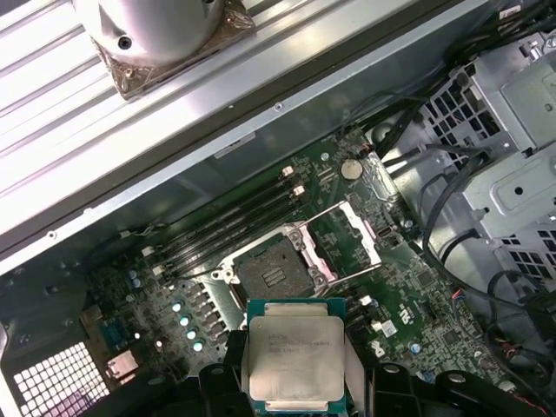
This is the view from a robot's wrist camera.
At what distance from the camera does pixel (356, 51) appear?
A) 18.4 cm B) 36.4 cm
A
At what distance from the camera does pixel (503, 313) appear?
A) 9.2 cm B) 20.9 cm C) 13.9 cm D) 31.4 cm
D
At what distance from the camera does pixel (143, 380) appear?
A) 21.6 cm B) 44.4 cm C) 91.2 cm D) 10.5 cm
D
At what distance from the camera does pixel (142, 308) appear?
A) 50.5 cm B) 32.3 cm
B
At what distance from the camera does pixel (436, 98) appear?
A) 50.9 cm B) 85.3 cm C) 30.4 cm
C
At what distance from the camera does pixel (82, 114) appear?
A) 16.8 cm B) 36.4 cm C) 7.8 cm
B
